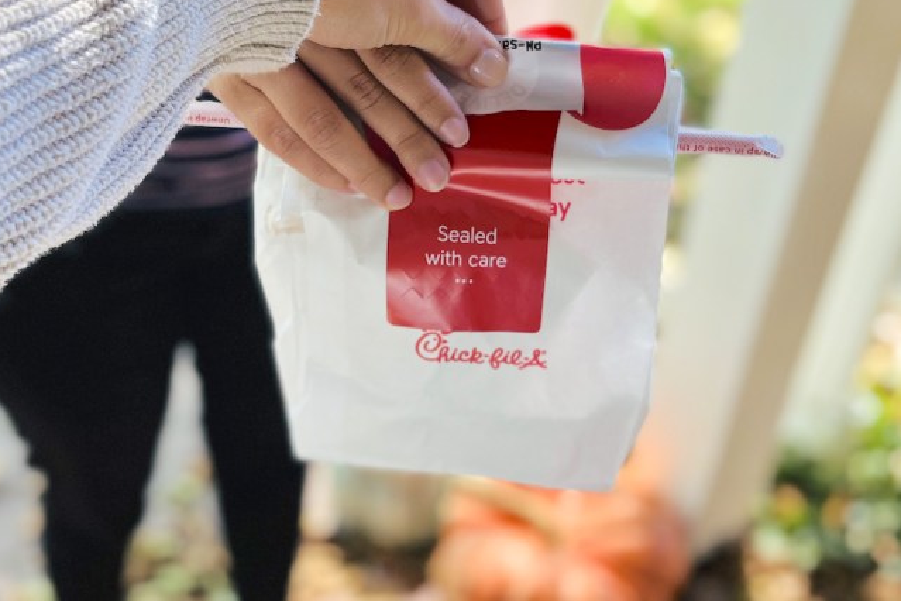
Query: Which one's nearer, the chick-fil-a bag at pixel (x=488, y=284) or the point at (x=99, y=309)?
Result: the chick-fil-a bag at pixel (x=488, y=284)
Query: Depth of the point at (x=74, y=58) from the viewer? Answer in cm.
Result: 53.5 cm
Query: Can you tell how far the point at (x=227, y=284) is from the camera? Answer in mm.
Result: 935 mm
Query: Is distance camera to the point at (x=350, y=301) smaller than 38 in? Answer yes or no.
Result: yes
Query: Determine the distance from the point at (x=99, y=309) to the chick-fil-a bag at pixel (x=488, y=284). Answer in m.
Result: 0.286 m
